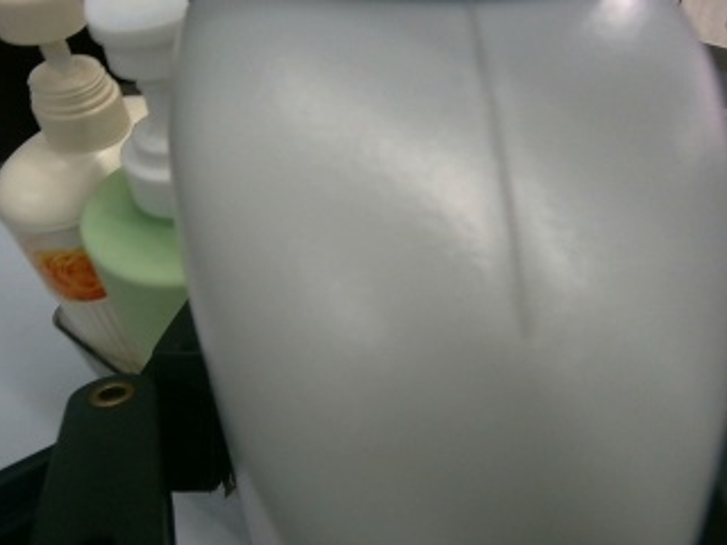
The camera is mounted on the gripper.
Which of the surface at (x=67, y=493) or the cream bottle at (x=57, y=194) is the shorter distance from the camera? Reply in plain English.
From the camera's viewpoint, the closer of the surface at (x=67, y=493) and the cream bottle at (x=57, y=194) is the surface at (x=67, y=493).
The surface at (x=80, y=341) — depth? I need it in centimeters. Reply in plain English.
The range from the camera to the surface at (x=80, y=341) is 26.7 cm.
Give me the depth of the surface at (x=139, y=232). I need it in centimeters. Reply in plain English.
The range from the camera to the surface at (x=139, y=232) is 17.0 cm.
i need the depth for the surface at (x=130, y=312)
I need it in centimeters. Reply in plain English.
The z-distance from the camera to the surface at (x=130, y=312) is 18.0 cm.
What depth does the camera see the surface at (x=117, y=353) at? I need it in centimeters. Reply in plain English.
The distance between the camera and the surface at (x=117, y=353) comes out to 26.8 cm.
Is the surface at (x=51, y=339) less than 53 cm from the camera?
yes
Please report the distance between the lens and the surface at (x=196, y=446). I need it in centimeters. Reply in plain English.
From where the picture was taken, the surface at (x=196, y=446) is about 8.0 cm away.
